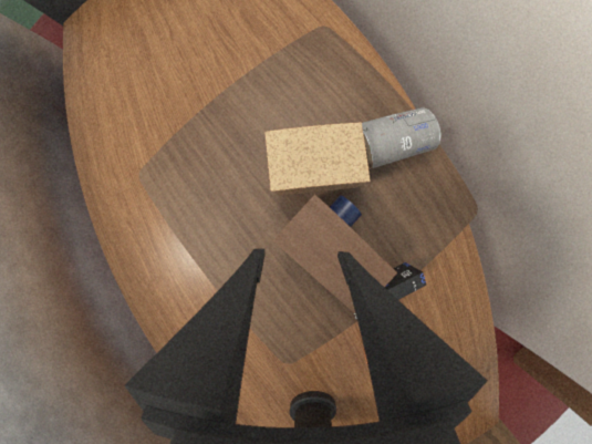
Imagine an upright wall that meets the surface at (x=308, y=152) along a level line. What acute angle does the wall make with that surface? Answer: ~90°.
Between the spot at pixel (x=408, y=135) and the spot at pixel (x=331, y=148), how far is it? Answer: ~12 cm.
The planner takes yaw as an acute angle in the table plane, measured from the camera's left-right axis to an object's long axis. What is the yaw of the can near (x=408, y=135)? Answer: ~19°.
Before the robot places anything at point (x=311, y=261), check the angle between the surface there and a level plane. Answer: ~0°.
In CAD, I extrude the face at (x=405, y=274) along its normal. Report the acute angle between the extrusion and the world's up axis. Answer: ~89°.
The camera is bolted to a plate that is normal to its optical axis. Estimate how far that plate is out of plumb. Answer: ~86°.
